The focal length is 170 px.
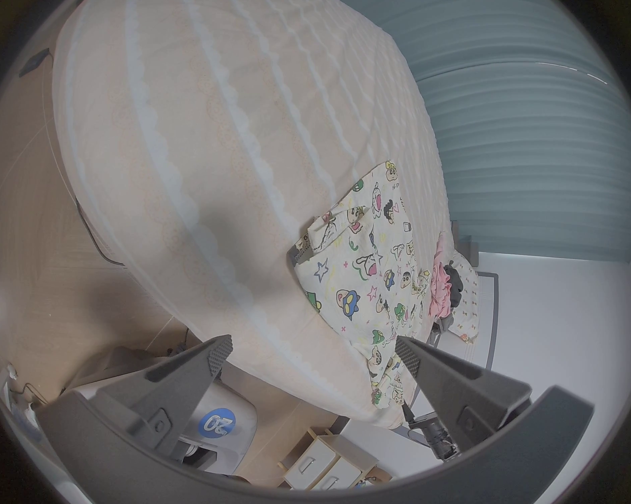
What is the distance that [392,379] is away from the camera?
0.371 meters

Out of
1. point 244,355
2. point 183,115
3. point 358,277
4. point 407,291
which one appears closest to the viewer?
point 183,115

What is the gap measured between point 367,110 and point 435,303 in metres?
0.823

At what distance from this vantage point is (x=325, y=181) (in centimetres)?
20.9

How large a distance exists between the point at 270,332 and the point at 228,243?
101 millimetres

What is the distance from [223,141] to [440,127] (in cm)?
157.3

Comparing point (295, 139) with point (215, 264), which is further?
point (295, 139)

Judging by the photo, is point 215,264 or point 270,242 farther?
point 270,242

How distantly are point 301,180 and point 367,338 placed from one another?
0.263 meters

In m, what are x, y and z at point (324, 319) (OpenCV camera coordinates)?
(0.011, 0.083, 0.205)

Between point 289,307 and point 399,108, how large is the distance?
0.643 m

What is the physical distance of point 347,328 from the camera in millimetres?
230

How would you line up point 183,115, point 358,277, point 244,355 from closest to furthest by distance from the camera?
point 183,115 → point 244,355 → point 358,277

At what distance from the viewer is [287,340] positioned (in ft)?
0.605

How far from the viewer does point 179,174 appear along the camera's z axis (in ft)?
0.343

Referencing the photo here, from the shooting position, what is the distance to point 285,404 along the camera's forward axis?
71.8cm

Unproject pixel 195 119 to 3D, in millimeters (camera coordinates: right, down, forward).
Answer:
(-99, -111, 104)

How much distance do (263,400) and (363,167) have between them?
98.0 centimetres

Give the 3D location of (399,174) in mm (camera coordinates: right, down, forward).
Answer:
(210, -192, 386)

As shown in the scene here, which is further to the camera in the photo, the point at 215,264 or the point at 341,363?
the point at 341,363

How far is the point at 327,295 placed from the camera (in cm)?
19.9

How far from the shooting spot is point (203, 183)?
118 mm

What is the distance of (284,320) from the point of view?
0.179 m
